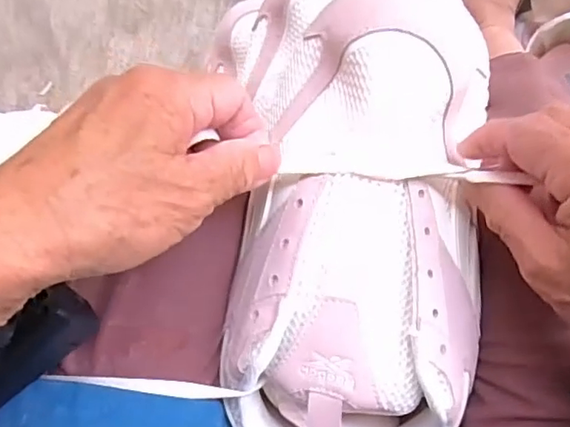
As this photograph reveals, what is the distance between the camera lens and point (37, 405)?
25.0 cm

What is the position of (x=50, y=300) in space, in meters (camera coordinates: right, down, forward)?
(-0.090, 0.034, 0.230)

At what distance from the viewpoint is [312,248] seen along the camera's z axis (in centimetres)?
24.9

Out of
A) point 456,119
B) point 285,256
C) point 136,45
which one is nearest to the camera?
point 285,256

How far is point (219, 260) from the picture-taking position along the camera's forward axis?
27.4 centimetres

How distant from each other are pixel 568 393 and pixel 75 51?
656 mm

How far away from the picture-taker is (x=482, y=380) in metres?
0.277

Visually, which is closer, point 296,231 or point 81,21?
point 296,231

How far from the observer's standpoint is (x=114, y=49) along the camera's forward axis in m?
0.710

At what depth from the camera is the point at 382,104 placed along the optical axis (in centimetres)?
25.4

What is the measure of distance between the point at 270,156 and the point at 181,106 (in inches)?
1.92

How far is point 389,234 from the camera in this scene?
0.823 feet

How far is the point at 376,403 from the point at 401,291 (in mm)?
50

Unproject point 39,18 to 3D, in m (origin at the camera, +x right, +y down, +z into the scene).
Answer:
(-0.290, -0.232, 0.718)

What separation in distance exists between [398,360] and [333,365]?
0.028m

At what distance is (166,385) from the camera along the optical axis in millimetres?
263

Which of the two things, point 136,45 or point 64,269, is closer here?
point 64,269

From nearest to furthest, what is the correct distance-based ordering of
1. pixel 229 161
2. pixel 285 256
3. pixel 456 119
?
pixel 229 161 < pixel 285 256 < pixel 456 119

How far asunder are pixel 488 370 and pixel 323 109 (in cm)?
15.3

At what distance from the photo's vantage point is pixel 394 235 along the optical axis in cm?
25.0

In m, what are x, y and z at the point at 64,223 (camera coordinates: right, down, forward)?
(-0.066, 0.003, 0.180)

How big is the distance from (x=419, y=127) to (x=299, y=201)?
6.8cm
